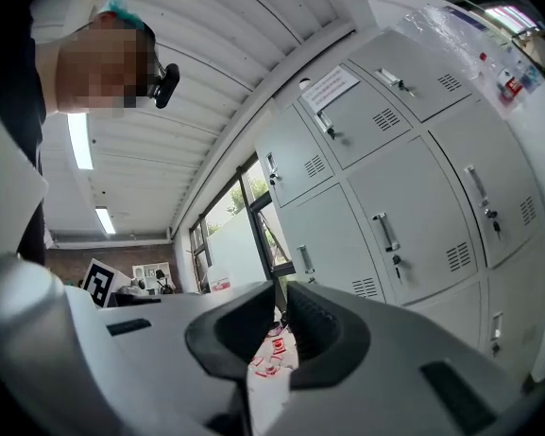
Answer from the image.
closer to camera (point <230, 175> vs point <278, 229>): Point <278, 229>
camera-nearest of point <405, 260> and point <210, 186>: Point <405, 260>
farther from viewpoint point <185, 219> vs point <212, 137>: Point <185, 219>
point <179, 263> observed depth: 11.3 ft
point <185, 219> → point <212, 137> length: 6.9 ft
